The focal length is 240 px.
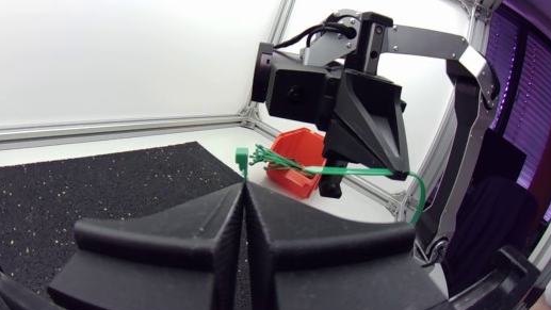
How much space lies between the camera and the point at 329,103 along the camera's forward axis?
0.615ft

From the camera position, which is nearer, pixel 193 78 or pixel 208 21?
pixel 208 21

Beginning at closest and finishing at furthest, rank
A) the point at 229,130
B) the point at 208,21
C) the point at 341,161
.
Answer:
the point at 341,161 → the point at 208,21 → the point at 229,130

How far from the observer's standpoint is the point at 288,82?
0.193 meters

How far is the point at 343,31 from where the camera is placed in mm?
206

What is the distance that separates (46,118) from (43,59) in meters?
0.141

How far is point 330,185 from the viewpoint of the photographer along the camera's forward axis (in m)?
0.221

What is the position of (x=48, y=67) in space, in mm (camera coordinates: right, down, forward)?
(-466, -165, 308)

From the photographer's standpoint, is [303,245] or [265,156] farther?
[265,156]

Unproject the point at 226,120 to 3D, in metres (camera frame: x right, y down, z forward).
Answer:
(-0.180, -0.125, 0.873)

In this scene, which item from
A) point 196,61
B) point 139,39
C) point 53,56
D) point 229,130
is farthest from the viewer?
point 229,130

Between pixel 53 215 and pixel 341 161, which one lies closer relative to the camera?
pixel 341 161

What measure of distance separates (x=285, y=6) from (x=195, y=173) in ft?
2.348

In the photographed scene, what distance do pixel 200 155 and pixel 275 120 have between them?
0.433 meters

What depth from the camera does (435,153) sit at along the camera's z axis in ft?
2.161

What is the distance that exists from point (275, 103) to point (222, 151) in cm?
51.5

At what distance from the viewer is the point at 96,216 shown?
28.8cm

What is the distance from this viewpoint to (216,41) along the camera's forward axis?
0.678 m

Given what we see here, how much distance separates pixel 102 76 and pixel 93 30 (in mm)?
117

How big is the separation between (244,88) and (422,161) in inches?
28.28

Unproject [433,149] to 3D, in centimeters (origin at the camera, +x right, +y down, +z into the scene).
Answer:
(51.0, 0.1, 66.0)

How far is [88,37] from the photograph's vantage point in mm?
358

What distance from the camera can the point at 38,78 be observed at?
0.298 meters
